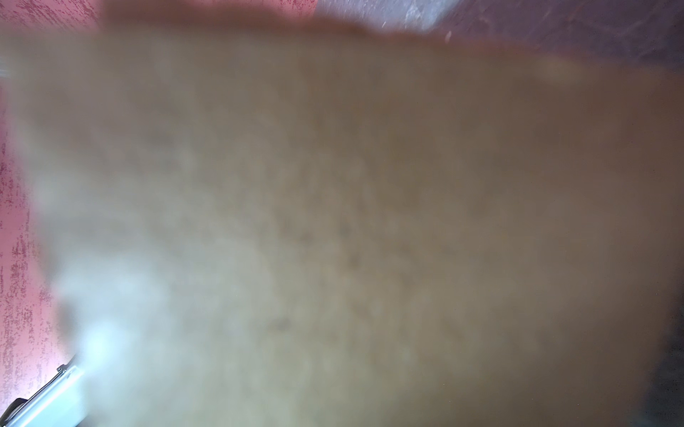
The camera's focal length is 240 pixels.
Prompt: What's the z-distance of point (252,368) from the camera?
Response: Depth: 53 mm.

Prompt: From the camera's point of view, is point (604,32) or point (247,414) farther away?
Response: I'd go with point (604,32).

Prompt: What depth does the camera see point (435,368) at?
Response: That's 59 mm.

